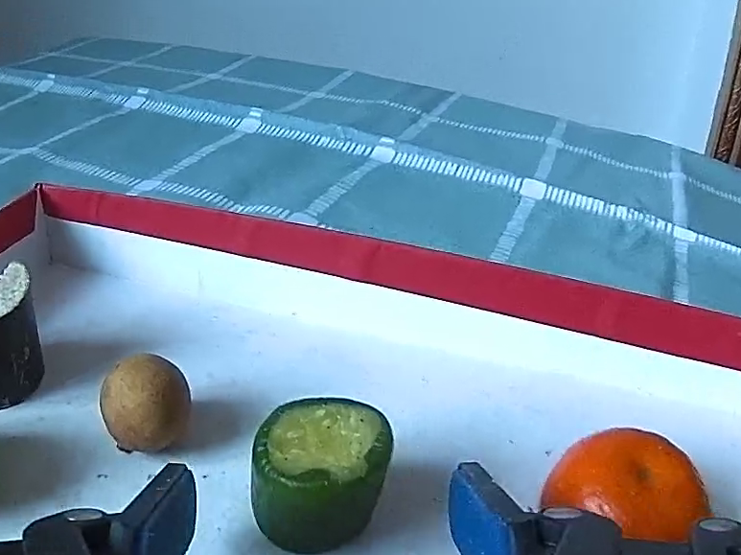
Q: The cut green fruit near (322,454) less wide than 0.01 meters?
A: No
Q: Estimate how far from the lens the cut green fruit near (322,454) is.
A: 16 centimeters
